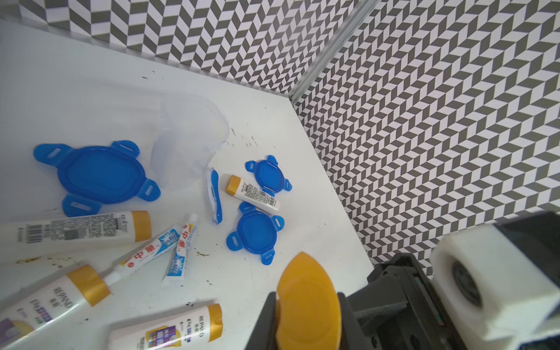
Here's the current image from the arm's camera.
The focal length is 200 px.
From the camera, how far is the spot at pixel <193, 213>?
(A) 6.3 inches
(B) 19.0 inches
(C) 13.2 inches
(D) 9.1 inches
(C) 13.2 inches
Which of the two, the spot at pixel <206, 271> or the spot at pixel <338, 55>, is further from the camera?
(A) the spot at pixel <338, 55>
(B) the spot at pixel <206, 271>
(A) the spot at pixel <338, 55>
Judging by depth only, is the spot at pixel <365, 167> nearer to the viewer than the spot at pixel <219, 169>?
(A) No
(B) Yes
(A) No
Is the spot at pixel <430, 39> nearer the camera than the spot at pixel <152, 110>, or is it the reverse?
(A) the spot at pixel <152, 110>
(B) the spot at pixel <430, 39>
(A) the spot at pixel <152, 110>
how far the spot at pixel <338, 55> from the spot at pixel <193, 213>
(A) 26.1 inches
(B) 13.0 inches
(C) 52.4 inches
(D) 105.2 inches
(A) 26.1 inches
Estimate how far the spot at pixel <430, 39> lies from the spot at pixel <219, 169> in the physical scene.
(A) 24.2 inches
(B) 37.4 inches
(A) 24.2 inches
